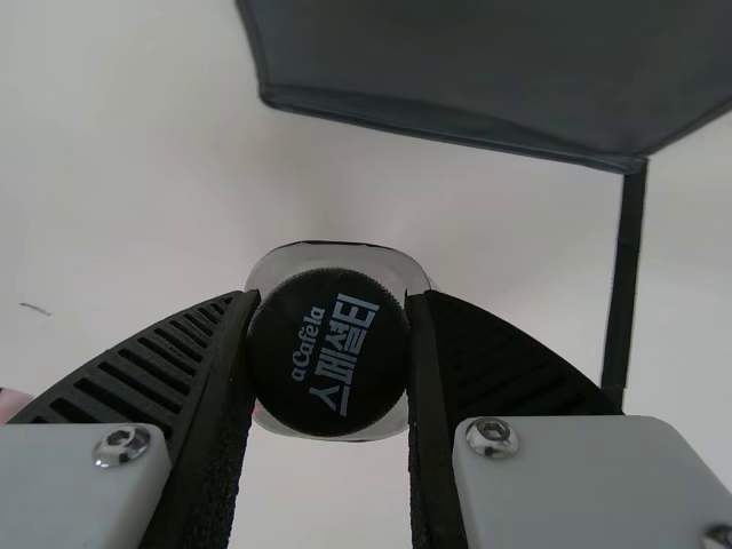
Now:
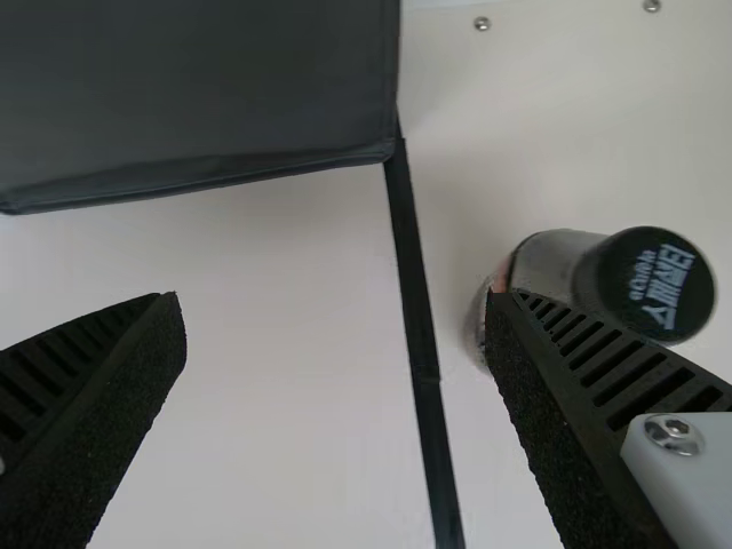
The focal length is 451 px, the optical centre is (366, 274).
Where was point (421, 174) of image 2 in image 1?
[656, 197]
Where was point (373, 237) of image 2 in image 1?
[600, 240]
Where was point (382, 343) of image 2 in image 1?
[585, 338]
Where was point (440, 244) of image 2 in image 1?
[657, 266]
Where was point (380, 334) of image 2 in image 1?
[585, 329]
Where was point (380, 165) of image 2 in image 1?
[621, 176]
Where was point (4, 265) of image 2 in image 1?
[256, 153]
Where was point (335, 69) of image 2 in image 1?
[694, 87]
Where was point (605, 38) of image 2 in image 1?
out of view
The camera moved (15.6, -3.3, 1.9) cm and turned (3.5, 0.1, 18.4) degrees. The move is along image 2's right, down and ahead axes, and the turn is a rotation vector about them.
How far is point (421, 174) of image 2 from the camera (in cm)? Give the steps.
Match in image 1: (656, 197)
Lens distortion: small
Without the rotation = (656, 197) rotated by (-3.5, -0.1, -18.4) degrees = (617, 139)
Parallax in x = 617 − 421 = 196 px
Pixels from centre = 617 − 366 = 251 px
Depth = (focal length × move right − pixels from centre × move ahead) ÷ parallax = (451 × 15.6 − 251 × 1.9) ÷ 196 = (7035.6 − 476.9) ÷ 196 = 6558.7 ÷ 196 = 33.5 cm
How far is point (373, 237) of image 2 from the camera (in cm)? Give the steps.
Match in image 1: (600, 240)
Lens distortion: small
Without the rotation = (600, 240) rotated by (-3.5, -0.1, -18.4) degrees = (579, 196)
Parallax in x = 579 − 373 = 206 px
Pixels from centre = 579 − 366 = 213 px
Depth = (focal length × move right − pixels from centre × move ahead) ÷ parallax = (451 × 15.6 − 213 × 1.9) ÷ 206 = (7035.6 − 404.7) ÷ 206 = 6630.9 ÷ 206 = 32.2 cm
